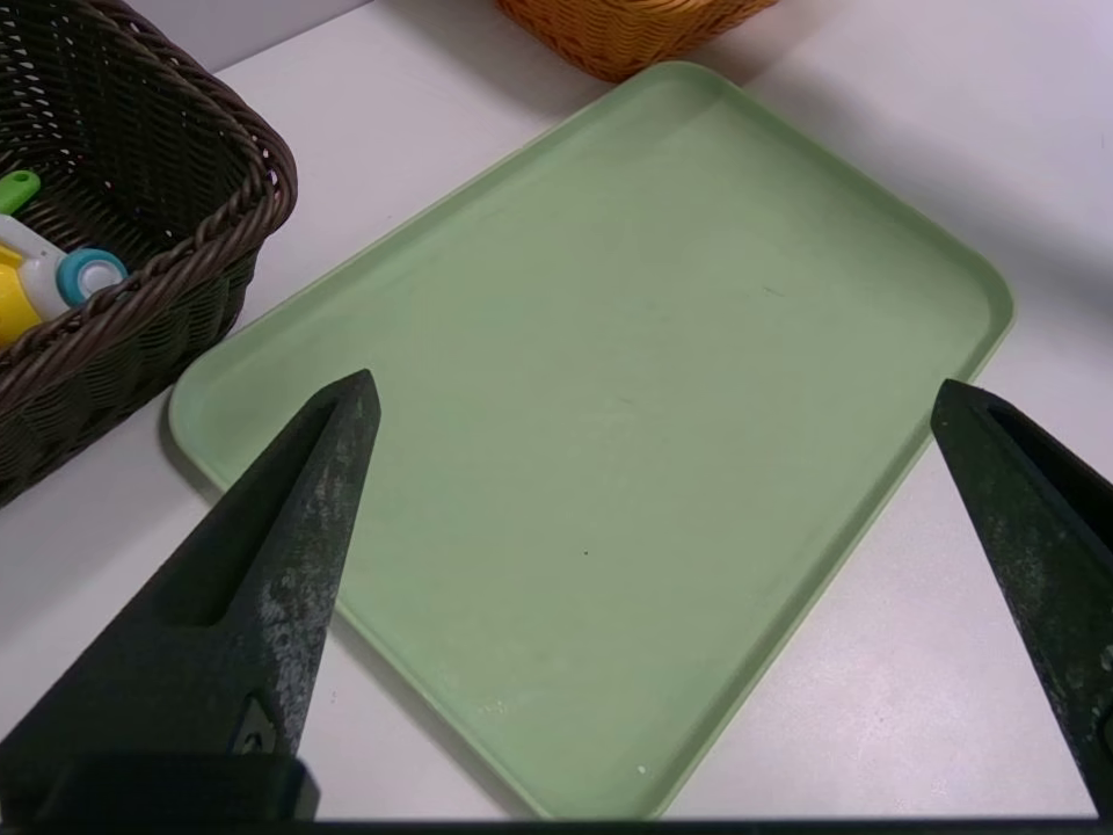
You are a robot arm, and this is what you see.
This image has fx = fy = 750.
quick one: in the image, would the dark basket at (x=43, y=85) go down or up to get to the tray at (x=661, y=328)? Down
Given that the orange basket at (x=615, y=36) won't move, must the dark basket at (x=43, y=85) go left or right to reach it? Right
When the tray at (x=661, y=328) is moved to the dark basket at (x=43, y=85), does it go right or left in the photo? Left
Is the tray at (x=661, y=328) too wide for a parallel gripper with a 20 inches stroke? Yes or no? No
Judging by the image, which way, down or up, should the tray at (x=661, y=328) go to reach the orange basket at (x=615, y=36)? Up
